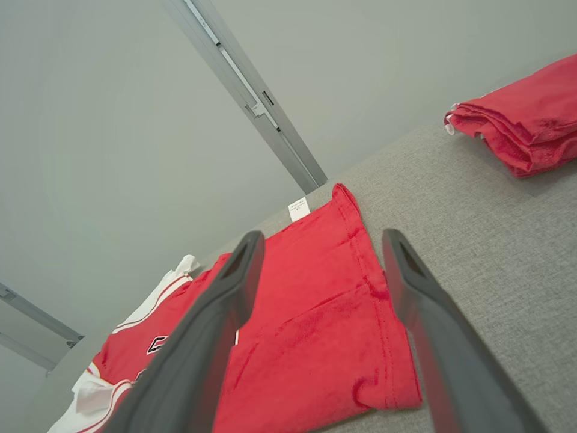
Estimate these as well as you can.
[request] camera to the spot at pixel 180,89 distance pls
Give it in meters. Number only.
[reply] 0.581
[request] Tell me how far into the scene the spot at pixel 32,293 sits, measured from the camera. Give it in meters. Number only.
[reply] 0.897
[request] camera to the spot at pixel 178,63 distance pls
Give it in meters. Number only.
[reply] 0.556
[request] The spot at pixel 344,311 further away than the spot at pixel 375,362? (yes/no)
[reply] Yes.
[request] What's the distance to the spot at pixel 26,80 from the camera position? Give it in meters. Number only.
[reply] 0.579
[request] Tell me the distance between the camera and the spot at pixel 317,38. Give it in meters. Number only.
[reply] 0.530
